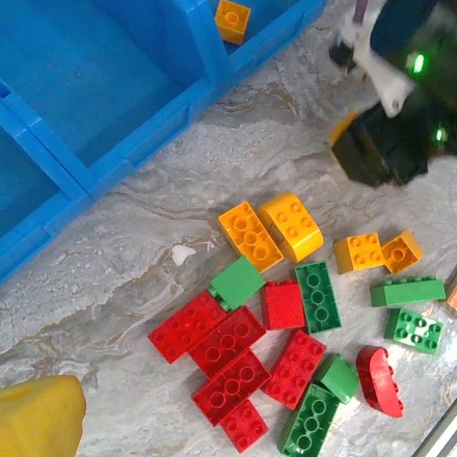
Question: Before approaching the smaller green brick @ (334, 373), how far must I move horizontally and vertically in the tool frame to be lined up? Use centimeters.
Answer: 4.6 to the right, then 18.9 down

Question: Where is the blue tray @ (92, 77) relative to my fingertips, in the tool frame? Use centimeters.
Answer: 18.6 to the left, then 4.8 up, then 35.1 forward

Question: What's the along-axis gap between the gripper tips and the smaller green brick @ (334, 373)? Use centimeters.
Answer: 21.0

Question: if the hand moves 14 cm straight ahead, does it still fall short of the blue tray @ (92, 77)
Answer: Yep.

